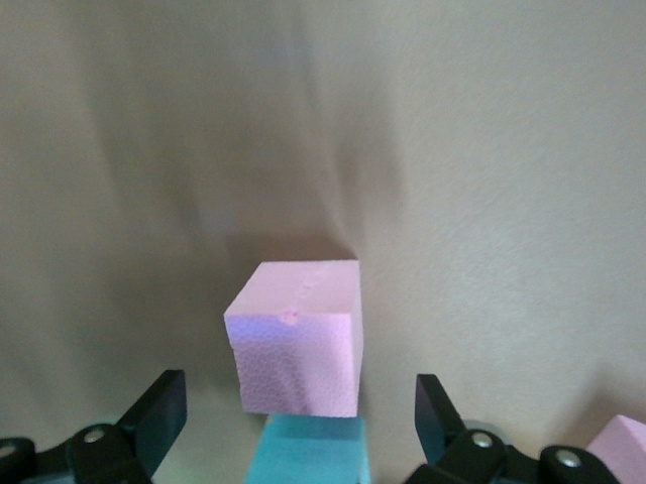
Is 5.9 centimeters more than the distance from the fingertips to the pink block near (295, 330)? (Y/N)
=> Y
